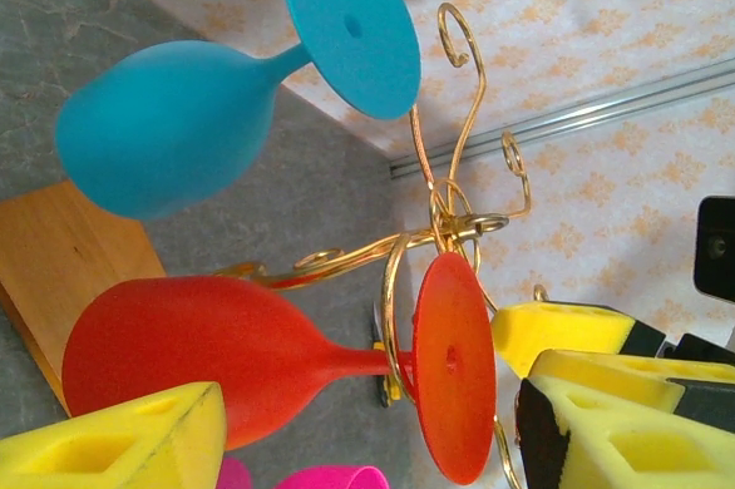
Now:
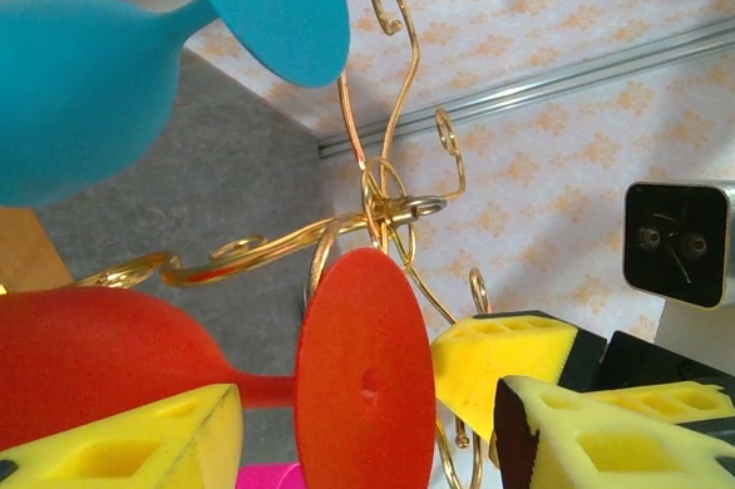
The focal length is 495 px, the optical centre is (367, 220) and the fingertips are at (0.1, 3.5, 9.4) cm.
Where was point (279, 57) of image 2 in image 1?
[359, 94]
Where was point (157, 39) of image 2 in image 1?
[258, 81]
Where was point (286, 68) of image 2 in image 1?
[365, 103]
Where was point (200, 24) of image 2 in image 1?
[294, 68]
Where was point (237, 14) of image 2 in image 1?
[326, 59]
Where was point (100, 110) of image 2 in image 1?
[211, 140]
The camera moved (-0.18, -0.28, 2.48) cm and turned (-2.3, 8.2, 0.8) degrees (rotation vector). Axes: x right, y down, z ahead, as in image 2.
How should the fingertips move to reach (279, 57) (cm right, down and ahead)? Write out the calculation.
Same point in image 1: (359, 94)
Lens distortion: small, but there's too little parallax to triangulate reliably
Depth ~ 14.0 cm
Right of the camera = (x - centre x) * depth / focal length = (279 - 367) * 14.0 / 495 = -2.5 cm
Down from the camera = (y - centre y) * depth / focal length = (57 - 220) * 14.0 / 495 = -4.6 cm
From the fingertips = (right, down, depth) - fingertips = (-2.5, -4.6, 14.0) - (0.1, 3.5, 9.4) = (-2.6, -8.1, 4.6) cm
Would the fingertips close on that exact spot? no
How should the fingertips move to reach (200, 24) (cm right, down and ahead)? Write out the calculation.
Same point in image 1: (294, 68)
Lens distortion: small, but there's too little parallax to triangulate reliably
Depth ~ 16.5 cm
Right of the camera = (x - centre x) * depth / focal length = (200 - 367) * 16.5 / 495 = -5.6 cm
Down from the camera = (y - centre y) * depth / focal length = (24 - 220) * 16.5 / 495 = -6.5 cm
From the fingertips = (right, down, depth) - fingertips = (-5.6, -6.5, 16.5) - (0.1, 3.5, 9.4) = (-5.7, -10.0, 7.1) cm
Would the fingertips close on that exact spot? no
